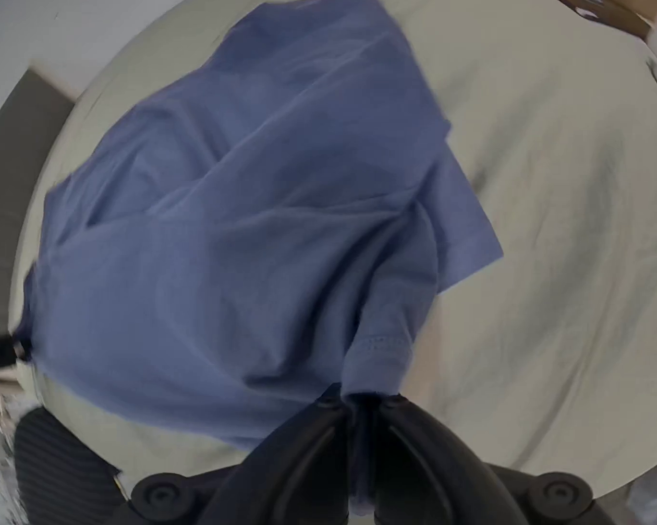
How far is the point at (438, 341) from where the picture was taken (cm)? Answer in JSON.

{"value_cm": 11}

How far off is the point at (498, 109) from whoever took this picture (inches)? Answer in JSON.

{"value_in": 5}

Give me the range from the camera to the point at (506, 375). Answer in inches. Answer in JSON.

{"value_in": 4}

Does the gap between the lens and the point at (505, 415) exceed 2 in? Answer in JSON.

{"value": true}

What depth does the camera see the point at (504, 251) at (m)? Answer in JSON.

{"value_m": 0.11}

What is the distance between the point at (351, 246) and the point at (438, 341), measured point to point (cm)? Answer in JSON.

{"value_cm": 6}

